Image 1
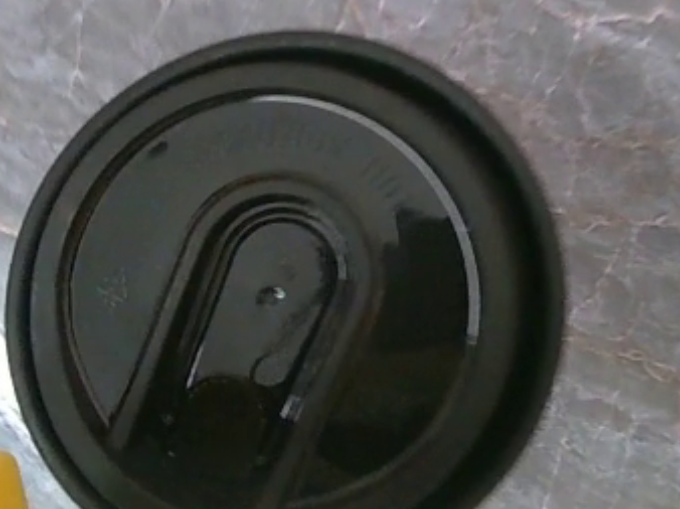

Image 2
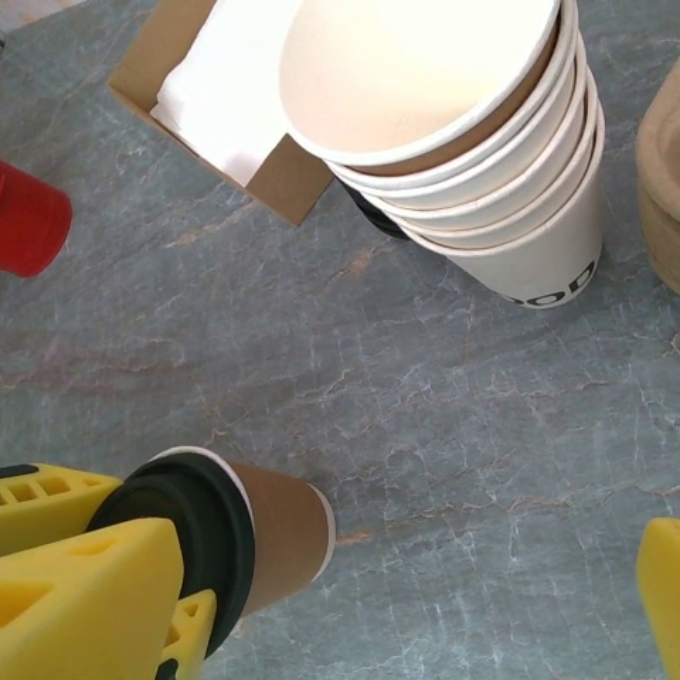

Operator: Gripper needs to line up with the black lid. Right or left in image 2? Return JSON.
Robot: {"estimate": "left"}
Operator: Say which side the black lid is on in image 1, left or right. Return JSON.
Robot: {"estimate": "left"}
